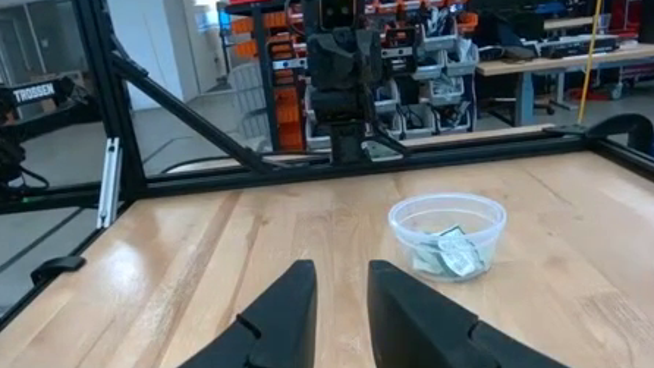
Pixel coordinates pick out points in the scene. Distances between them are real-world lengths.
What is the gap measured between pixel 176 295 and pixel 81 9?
1.552 ft

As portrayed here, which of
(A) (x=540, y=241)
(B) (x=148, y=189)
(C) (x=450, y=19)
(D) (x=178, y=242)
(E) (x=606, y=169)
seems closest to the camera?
(A) (x=540, y=241)

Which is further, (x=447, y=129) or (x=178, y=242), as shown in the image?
(x=447, y=129)

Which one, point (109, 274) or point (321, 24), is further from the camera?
point (321, 24)

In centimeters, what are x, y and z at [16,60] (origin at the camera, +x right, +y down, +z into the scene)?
(-328.0, -130.3, 481.8)

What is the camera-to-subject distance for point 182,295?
465mm

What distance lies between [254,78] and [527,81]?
136.3 centimetres

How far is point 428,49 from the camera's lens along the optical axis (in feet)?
6.996

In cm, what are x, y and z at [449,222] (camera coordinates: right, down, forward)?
(12.4, 4.0, 49.7)

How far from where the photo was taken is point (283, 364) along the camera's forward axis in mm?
60

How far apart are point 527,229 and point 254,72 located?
2.105 metres

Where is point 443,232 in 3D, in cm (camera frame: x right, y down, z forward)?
(10.8, 4.6, 45.5)

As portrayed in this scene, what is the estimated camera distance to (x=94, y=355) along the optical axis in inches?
15.14

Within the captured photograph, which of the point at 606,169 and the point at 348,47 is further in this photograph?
the point at 606,169

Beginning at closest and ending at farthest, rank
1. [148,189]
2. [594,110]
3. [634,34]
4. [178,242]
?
1. [178,242]
2. [148,189]
3. [634,34]
4. [594,110]

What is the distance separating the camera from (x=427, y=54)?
2162mm

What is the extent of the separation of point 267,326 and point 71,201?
0.830 m

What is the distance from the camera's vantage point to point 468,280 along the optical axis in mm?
443

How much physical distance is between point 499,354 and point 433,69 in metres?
2.167

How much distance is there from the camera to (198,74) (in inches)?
204.77

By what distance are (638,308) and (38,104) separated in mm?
892

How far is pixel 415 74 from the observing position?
2.132 m

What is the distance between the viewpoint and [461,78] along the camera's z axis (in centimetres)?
215.2
